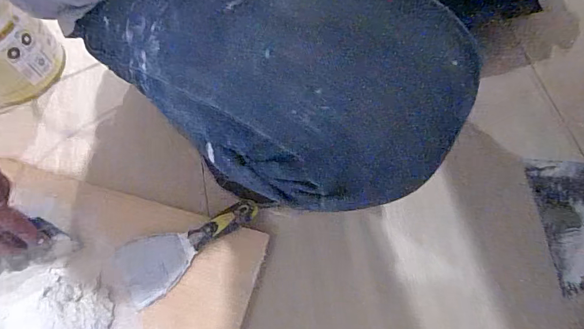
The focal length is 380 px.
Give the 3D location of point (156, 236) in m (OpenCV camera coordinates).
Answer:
(-0.192, 0.101, 0.534)

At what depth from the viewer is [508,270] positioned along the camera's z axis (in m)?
0.55

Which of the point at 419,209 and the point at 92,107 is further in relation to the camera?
the point at 92,107

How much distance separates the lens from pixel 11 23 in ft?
1.81

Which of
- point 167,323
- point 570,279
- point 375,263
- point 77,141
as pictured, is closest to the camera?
point 570,279

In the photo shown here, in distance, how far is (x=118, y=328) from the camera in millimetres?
485

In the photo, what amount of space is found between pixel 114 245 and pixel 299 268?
10.37 inches

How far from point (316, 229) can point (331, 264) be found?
53 millimetres

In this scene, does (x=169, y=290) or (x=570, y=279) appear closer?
(x=570, y=279)

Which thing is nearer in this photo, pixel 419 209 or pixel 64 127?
pixel 419 209

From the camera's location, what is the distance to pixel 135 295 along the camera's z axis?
1.648ft

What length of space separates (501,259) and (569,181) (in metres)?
0.20

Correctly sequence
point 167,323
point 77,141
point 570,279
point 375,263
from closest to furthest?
point 570,279
point 167,323
point 375,263
point 77,141

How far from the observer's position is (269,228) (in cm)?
54.2

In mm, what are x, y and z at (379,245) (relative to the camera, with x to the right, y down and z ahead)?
(128, 119, 551)

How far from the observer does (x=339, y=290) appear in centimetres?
52.6

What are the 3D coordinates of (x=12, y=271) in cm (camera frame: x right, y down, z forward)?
(-37.8, 14.5, 50.9)

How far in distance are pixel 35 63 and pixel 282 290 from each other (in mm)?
530

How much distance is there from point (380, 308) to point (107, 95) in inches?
21.91

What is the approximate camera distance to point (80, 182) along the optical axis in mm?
573

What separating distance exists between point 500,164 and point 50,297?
2.148 ft

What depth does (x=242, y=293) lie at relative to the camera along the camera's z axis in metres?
0.51

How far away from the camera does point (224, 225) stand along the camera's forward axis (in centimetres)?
51.6
